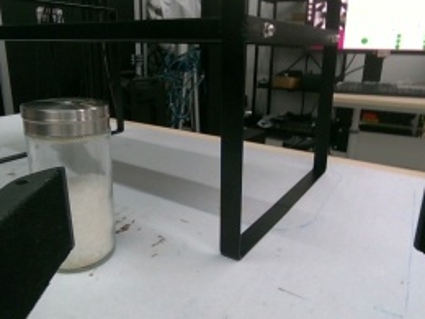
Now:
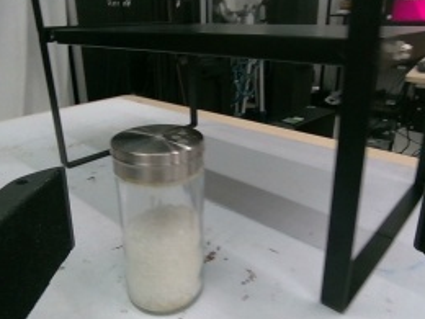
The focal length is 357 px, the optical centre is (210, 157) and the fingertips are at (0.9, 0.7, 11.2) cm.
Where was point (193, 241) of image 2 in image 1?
[101, 198]
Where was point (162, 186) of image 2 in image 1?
[70, 141]
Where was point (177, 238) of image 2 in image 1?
[84, 194]
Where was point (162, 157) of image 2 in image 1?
[69, 114]
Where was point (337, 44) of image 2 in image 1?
[216, 24]
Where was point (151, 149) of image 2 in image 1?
[59, 108]
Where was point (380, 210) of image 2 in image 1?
[281, 188]
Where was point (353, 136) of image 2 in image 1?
[228, 104]
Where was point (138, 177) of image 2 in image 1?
[47, 133]
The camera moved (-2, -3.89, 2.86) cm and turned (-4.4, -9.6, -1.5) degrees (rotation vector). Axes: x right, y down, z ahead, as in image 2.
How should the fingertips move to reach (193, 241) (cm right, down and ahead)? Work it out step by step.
Same point in image 1: (101, 198)
Lens distortion: small
Corrected for the turn = (101, 198) rotated by (4.4, 9.6, 1.5) degrees = (164, 167)
Disparity in y = 167 - 241 = -74 px
Pixels from centre = 167 - 157 = 10 px
Depth = (focal length * move down - pixels from centre * move ahead) / disparity = (357 * (-3.89) - 10 * 2.86) / (-74) = (-1388.73 - 28.6) / (-74) = -1417.33 / (-74) = 19.2 cm
Right of the camera = (x - centre x) * depth / focal length = (193 - 210) * 19.2 / 357 = -0.9 cm
Down from the camera = (y - centre y) * depth / focal length = (241 - 157) * 19.2 / 357 = 4.5 cm
Offset = (right, down, depth) - fingertips = (-0.9, 4.5, 19.2) - (0.9, 0.7, 11.2) = (-1.8, 3.8, 8.0) cm
Between the fingers? no
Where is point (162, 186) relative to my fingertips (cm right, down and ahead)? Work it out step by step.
Same point in image 1: (70, 141)
Lens distortion: small
Corrected for the turn = (70, 141) rotated by (4.4, 9.6, 1.5) degrees = (135, 112)
Disparity in y = 112 - 186 = -74 px
Pixels from centre = 112 - 157 = -45 px
Depth = (focal length * move down - pixels from centre * move ahead) / disparity = (357 * (-3.89) - (-45) * 2.86) / (-74) = (-1388.73 - (-128.7)) / (-74) = -1260.03 / (-74) = 17.0 cm
Right of the camera = (x - centre x) * depth / focal length = (162 - 210) * 17.0 / 357 = -2.3 cm
Down from the camera = (y - centre y) * depth / focal length = (186 - 157) * 17.0 / 357 = 1.4 cm
Offset = (right, down, depth) - fingertips = (-2.3, 1.4, 17.0) - (0.9, 0.7, 11.2) = (-3.2, 0.7, 5.8) cm
Between the fingers? no
